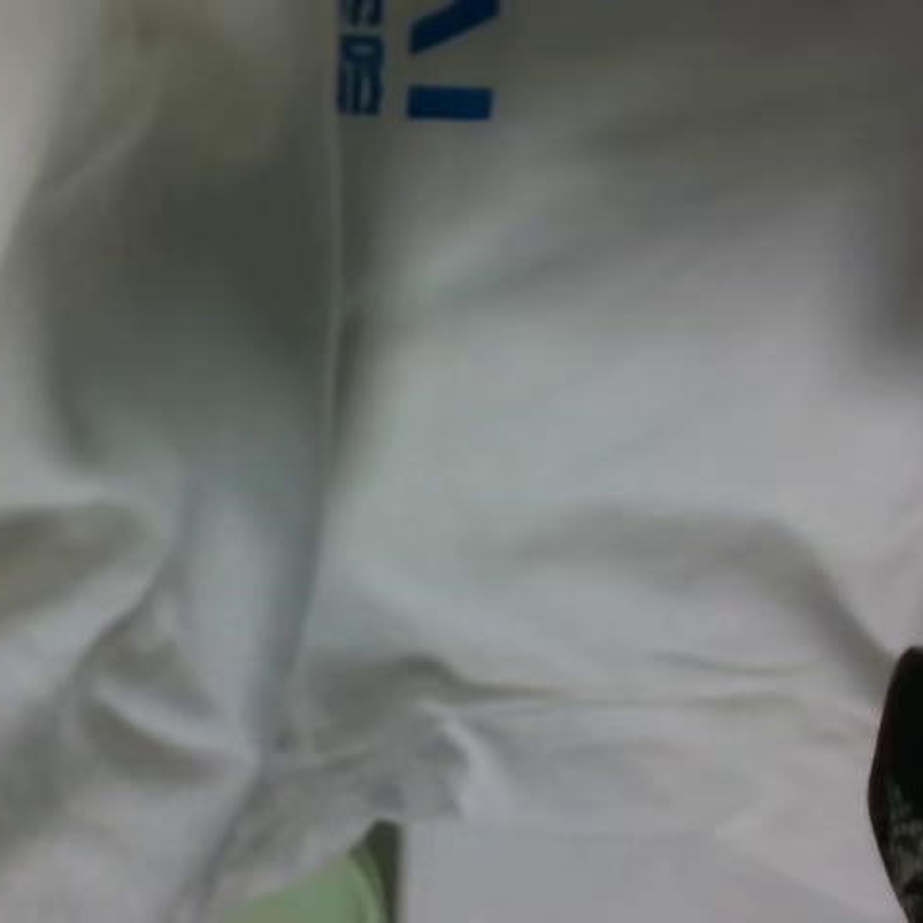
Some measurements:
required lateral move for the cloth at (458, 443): right
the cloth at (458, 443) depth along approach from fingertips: 7.8 centimeters
